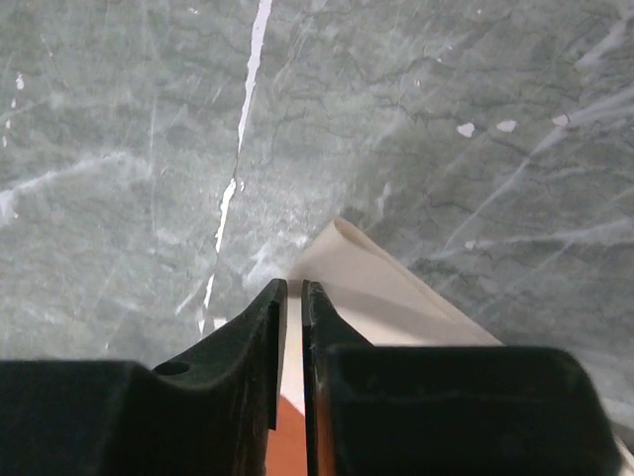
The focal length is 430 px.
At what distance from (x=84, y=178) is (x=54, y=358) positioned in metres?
0.114

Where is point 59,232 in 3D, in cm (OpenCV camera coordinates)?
(-11.8, -0.3, 19.5)

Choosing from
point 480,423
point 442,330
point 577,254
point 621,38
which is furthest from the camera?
point 442,330

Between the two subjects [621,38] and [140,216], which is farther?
[140,216]

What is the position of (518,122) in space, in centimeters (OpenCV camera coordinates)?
(5.6, -3.2, 11.9)

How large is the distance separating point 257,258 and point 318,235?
2.8cm

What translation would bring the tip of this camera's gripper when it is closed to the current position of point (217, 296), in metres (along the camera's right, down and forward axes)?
(-0.034, 0.006, 0.028)

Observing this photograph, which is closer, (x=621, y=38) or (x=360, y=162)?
(x=621, y=38)

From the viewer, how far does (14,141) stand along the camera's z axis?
0.604 feet

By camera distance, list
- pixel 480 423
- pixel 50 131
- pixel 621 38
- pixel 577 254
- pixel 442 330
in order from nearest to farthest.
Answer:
pixel 480 423 < pixel 621 38 < pixel 577 254 < pixel 442 330 < pixel 50 131

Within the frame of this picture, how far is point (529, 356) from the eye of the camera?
0.115 feet

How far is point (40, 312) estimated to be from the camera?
221mm

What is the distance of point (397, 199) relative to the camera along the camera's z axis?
138 millimetres

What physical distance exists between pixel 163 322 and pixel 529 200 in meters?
0.156

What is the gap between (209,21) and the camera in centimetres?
13.8

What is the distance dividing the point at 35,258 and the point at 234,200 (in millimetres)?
120

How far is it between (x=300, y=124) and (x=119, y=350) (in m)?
0.148

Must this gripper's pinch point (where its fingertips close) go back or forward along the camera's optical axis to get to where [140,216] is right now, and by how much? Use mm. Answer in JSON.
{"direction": "forward", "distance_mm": 26}

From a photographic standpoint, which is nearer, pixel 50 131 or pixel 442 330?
pixel 442 330

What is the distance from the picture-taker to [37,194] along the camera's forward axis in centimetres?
19.1

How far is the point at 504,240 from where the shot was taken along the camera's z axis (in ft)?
0.432

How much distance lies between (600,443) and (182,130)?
15.2cm

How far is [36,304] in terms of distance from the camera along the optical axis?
220 mm

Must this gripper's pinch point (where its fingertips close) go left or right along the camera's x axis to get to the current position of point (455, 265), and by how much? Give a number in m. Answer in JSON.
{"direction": "right", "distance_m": 0.052}

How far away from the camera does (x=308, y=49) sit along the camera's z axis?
5.14 inches

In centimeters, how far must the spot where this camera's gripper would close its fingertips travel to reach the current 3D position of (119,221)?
8.6

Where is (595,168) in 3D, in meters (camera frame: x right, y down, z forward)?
(0.076, -0.019, 0.117)
